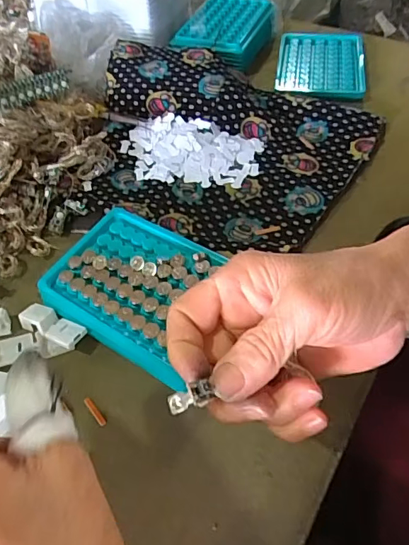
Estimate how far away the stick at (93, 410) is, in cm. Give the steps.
Endpoints: (86, 397), (105, 426)
True span ≈ 2.3 cm
Span in the image = sqrt((105 - 86)^2 + (426 - 397)^2) = 35 px
Focal length ≈ 470 px
Depth = focal length * true span / span in the image = 470 * 2.3 / 35 = 30.9 cm
